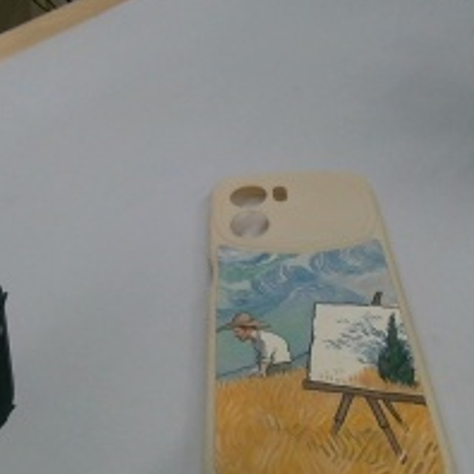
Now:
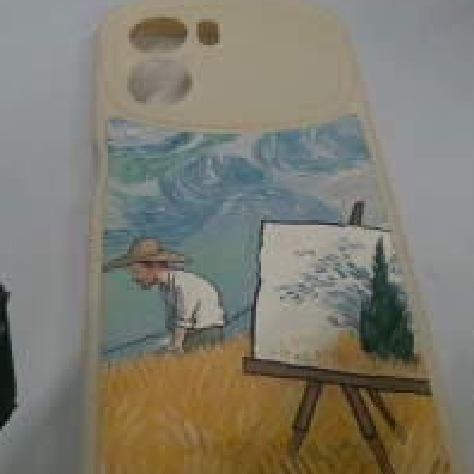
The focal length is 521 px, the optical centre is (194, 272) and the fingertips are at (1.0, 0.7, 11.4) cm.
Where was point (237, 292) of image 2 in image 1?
[299, 343]
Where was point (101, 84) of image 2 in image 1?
[213, 226]
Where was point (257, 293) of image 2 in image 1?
[311, 343]
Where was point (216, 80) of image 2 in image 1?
[285, 222]
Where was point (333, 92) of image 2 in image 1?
[362, 226]
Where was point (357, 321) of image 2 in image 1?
[376, 361]
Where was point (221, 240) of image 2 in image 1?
[289, 314]
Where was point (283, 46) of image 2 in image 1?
[329, 200]
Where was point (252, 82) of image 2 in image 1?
[309, 222]
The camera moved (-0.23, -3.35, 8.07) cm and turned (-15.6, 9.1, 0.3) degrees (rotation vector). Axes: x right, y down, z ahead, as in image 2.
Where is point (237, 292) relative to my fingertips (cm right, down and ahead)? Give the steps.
Match in image 1: (299, 343)
Lens distortion: small
With the camera's turn undone = (299, 343) rotated by (15.6, -9.1, -0.3) degrees = (214, 200)
Disparity in y = 200 − 292 = -92 px
Pixels from centre = 200 − 272 = -72 px
Depth = (focal length × move down − pixels from centre × move ahead) / disparity = (521 × (-3.35) − (-72) × 8.07) / (-92) = (-1745.35 − (-581.04)) / (-92) = -1164.31 / (-92) = 12.7 cm
Right of the camera = (x − centre x) × depth / focal length = (237 − 194) × 12.7 / 521 = 1.0 cm
Down from the camera = (y − centre y) × depth / focal length = (292 − 272) × 12.7 / 521 = 0.5 cm
From the fingertips = (right, down, depth) − fingertips = (1.0, 0.5, 12.7) − (1.0, 0.7, 11.4) = (0.0, -0.2, 1.3) cm
Between the fingers? maybe
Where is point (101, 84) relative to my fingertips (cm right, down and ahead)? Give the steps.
Match in image 1: (213, 226)
Lens distortion: small
With the camera's turn undone = (213, 226) rotated by (15.6, -9.1, -0.3) degrees = (127, 75)
Disparity in x = 127 − 101 = 26 px
Pixels from centre = 127 − 194 = -67 px
Depth = (focal length × move right − pixels from centre × move ahead) / disparity = (521 × (-0.23) − (-67) × 8.07) / 26 = (-119.83 − (-540.69)) / 26 = 420.86 / 26 = 16.2 cm
Right of the camera = (x − centre x) × depth / focal length = (101 − 194) × 16.2 / 521 = -2.9 cm
Down from the camera = (y − centre y) × depth / focal length = (84 − 272) × 16.2 / 521 = -5.8 cm
From the fingertips = (right, down, depth) − fingertips = (-2.9, -5.8, 16.2) − (1.0, 0.7, 11.4) = (-3.9, -6.5, 4.8) cm
Between the fingers? no
